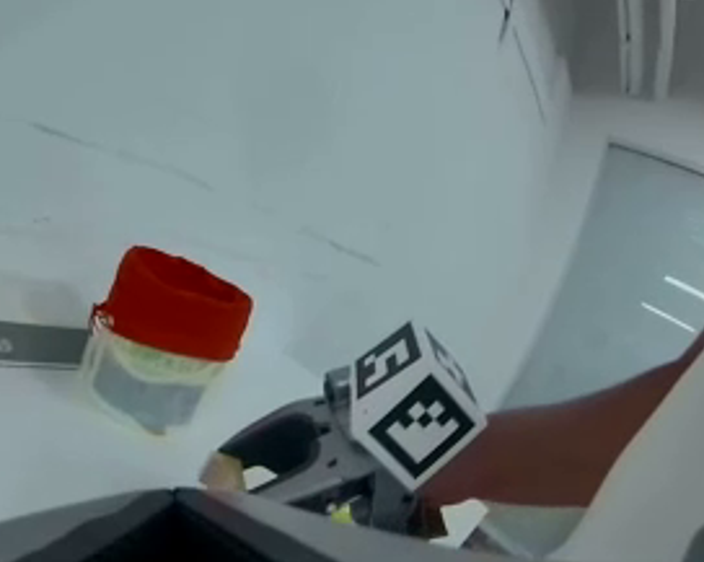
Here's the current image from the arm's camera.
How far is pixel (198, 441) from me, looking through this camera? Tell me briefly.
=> It's about 17.3 inches away.
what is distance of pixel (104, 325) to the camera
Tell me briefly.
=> Around 14.7 inches.
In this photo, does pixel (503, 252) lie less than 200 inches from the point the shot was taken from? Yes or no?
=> yes
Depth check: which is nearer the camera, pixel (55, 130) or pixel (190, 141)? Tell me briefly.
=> Pixel (55, 130) is nearer.
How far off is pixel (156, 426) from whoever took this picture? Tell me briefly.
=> Its depth is about 15.6 inches.
